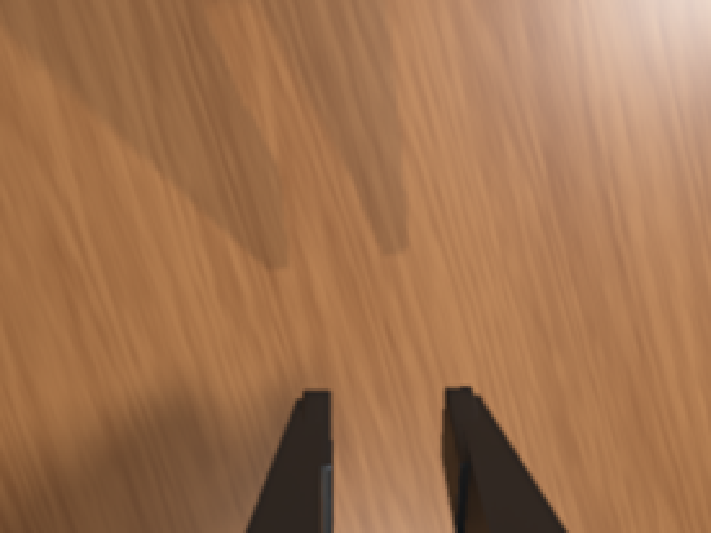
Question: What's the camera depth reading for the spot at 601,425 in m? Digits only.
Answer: 0.221

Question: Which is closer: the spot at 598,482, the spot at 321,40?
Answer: spot at 321,40

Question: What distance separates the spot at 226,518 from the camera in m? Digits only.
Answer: 0.214

